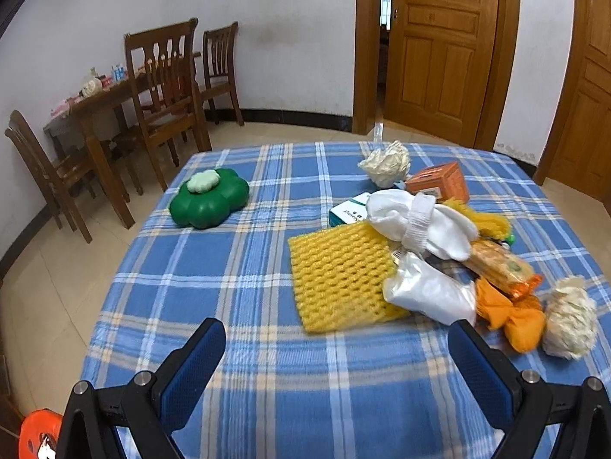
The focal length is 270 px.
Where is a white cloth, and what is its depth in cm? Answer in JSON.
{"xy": [420, 222], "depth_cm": 18.5}
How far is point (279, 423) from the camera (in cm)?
13.4
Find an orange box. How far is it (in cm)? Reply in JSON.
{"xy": [441, 181], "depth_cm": 22.5}
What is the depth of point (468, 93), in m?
1.463
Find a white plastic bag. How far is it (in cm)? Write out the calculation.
Position in the image: (428, 291)
Endpoints: (423, 315), (443, 273)
Apparent size = sqrt((443 - 423)^2 + (315 - 273)^2) = 47 px
Actual size: about 3.0 cm
Depth = focal length * actual size / apparent size = 270 * 3.0 / 47 = 17.2 cm
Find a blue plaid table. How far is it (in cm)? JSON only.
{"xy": [264, 390], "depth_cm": 14.9}
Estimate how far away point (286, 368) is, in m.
0.161
